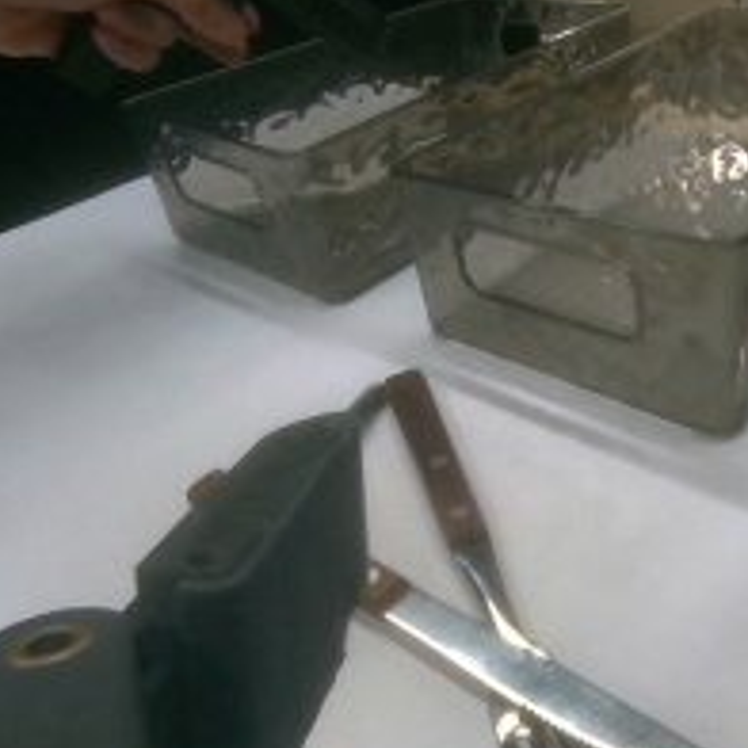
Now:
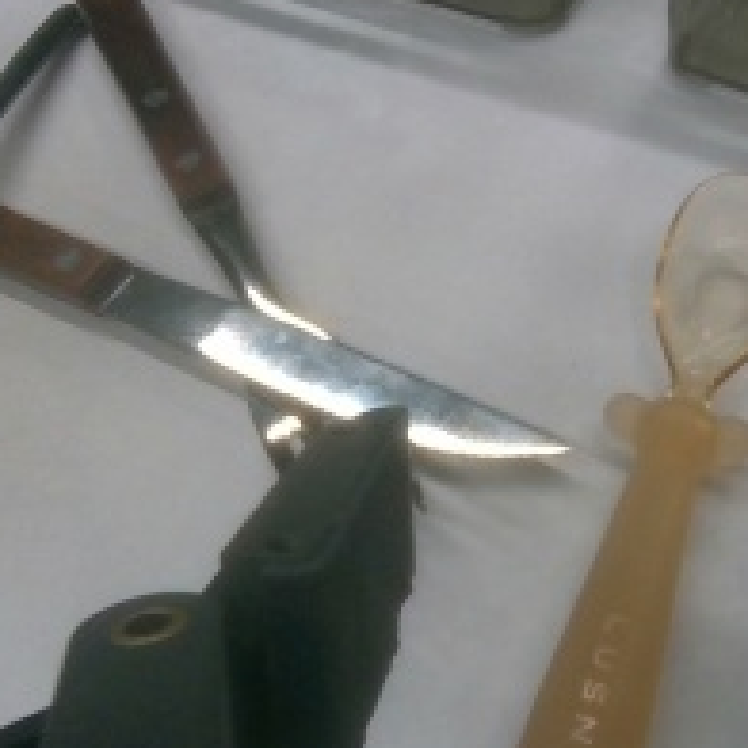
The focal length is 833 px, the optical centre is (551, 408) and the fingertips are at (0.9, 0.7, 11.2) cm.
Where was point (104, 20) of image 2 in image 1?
[403, 400]
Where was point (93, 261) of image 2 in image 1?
[386, 580]
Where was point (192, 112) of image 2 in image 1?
[463, 474]
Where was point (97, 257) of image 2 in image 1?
[389, 578]
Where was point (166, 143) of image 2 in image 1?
[443, 496]
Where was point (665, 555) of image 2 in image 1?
out of view
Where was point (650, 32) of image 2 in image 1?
out of view
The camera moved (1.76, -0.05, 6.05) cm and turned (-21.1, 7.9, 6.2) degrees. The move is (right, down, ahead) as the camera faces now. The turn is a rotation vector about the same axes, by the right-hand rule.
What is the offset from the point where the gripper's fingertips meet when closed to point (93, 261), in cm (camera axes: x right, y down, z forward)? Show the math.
Same point in image 1: (386, 580)
Lens distortion: small
Corrected for the turn = (386, 580) rotated by (21.1, -7.9, -6.2) degrees = (268, 294)
Disparity in x = 268 - 93 = 175 px
Pixels from centre = 268 - 551 = -283 px
Depth = (focal length * move right - pixels from centre * move ahead) / disparity = (833 * 1.76 - (-283) * 6.05) / 175 = (1466.08 - (-1712.15)) / 175 = 3178.23 / 175 = 18.2 cm
Right of the camera = (x - centre x) * depth / focal length = (93 - 551) * 18.2 / 833 = -10.0 cm
Down from the camera = (y - centre y) * depth / focal length = (261 - 408) * 18.2 / 833 = -3.2 cm
From the fingertips = (right, down, depth) - fingertips = (-10.0, -3.2, 18.2) - (0.9, 0.7, 11.2) = (-10.9, -3.9, 7.0) cm
Between the fingers? no
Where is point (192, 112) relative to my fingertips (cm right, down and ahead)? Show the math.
Same point in image 1: (463, 474)
Lens distortion: small
Corrected for the turn = (463, 474) rotated by (21.1, -7.9, -6.2) degrees = (328, 175)
Disparity in x = 328 - 192 = 136 px
Pixels from centre = 328 - 551 = -223 px
Depth = (focal length * move right - pixels from centre * move ahead) / disparity = (833 * 1.76 - (-223) * 6.05) / 136 = (1466.08 - (-1349.15)) / 136 = 2815.23 / 136 = 20.7 cm
Right of the camera = (x - centre x) * depth / focal length = (192 - 551) * 20.7 / 833 = -8.9 cm
Down from the camera = (y - centre y) * depth / focal length = (112 - 408) * 20.7 / 833 = -7.4 cm
From the fingertips = (right, down, depth) - fingertips = (-8.9, -7.4, 20.7) - (0.9, 0.7, 11.2) = (-9.8, -8.1, 9.5) cm
Between the fingers? no
